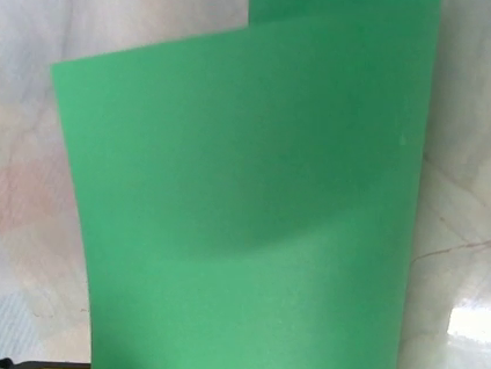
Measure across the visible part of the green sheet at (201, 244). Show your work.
Actual span ≈ 9.8 cm
Endpoints: (85, 244), (410, 244)
Span in pixels = 410 - 85 = 325 px
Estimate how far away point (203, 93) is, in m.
0.12
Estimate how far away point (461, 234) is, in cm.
11.7
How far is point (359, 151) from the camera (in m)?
0.11
